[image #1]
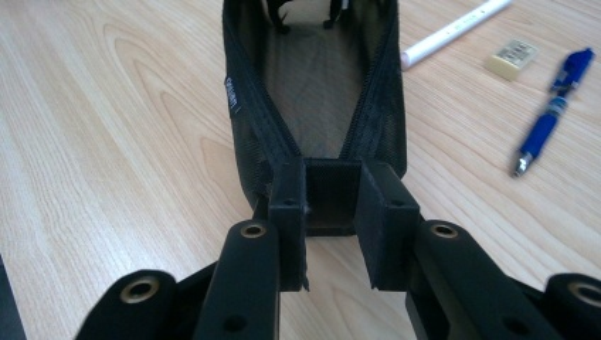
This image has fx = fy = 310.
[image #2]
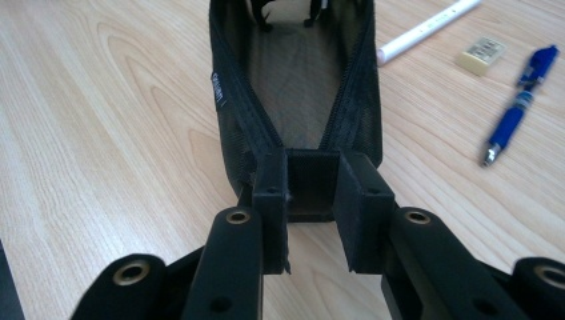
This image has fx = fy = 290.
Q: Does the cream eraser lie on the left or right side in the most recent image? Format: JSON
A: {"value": "right"}
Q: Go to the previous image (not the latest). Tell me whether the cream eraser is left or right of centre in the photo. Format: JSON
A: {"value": "right"}
